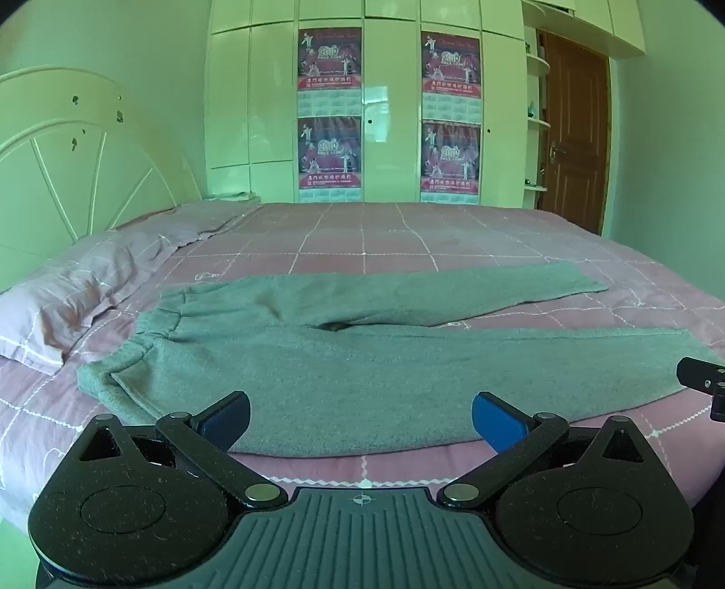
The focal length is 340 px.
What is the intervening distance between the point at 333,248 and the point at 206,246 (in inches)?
14.32

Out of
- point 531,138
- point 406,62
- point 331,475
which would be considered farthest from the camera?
point 531,138

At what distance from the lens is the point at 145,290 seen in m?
0.64

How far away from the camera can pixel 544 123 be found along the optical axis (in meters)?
1.91

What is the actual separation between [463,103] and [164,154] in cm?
174.4

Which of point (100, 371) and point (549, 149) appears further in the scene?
point (549, 149)

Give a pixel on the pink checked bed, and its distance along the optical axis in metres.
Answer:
[394, 234], 0.937 metres

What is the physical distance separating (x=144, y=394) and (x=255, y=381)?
13.0 cm

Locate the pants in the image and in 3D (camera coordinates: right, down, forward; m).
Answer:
(345, 376), at (-0.018, 0.067, 0.365)

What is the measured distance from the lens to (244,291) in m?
0.57

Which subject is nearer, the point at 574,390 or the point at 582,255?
the point at 574,390

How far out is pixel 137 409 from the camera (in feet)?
0.93

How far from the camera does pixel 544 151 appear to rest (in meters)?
2.26

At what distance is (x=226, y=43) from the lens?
4.938ft

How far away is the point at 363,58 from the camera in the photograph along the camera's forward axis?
1631 mm

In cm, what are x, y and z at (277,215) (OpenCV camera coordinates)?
(-32.3, -37.7, 123.4)

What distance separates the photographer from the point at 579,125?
2.12m

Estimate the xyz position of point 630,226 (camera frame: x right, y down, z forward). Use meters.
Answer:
(2.371, -0.780, 2.239)

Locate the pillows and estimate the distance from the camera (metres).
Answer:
(86, 290), 0.525 metres

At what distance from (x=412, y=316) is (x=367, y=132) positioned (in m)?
1.77
